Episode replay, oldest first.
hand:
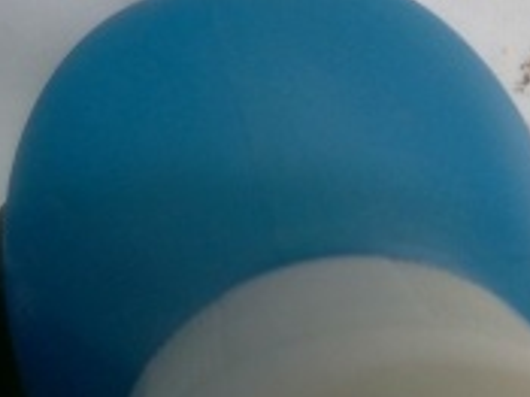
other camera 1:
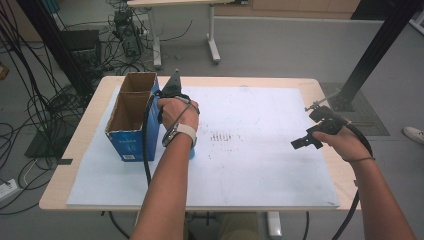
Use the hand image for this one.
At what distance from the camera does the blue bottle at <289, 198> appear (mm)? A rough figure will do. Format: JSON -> {"answer_mm": 78}
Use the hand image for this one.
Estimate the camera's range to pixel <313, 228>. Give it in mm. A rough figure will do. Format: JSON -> {"answer_mm": 77}
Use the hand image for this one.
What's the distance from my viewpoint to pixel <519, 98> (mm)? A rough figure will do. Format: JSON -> {"answer_mm": 220}
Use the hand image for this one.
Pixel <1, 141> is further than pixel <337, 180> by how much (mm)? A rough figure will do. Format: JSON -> {"answer_mm": 123}
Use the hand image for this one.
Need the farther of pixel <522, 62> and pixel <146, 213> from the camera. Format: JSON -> {"answer": "pixel <522, 62>"}
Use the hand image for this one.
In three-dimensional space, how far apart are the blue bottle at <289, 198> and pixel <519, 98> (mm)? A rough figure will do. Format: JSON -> {"answer_mm": 167}
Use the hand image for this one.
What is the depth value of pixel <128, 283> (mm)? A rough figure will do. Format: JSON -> {"answer_mm": 78}
